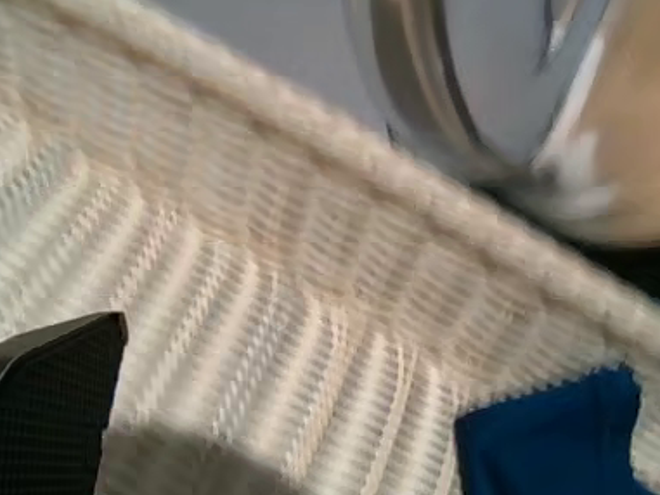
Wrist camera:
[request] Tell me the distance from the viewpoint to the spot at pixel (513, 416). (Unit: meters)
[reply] ~0.260 meters
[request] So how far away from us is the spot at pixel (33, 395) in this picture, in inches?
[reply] ~3.2 inches
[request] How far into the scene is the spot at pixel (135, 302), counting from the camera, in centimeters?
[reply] ~24.6 centimeters
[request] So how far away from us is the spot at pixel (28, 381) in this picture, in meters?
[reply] ~0.080 meters
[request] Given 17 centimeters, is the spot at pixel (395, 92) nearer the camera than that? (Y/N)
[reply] N
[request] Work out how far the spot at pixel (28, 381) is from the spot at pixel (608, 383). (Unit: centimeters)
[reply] ~22.7 centimeters
